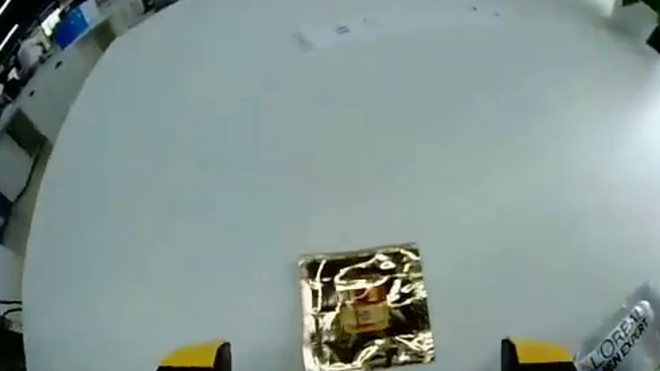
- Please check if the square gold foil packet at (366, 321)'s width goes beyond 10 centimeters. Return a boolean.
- False
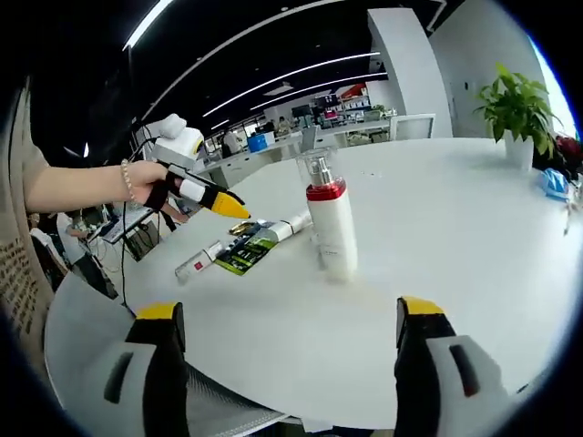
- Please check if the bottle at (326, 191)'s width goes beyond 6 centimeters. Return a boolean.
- False
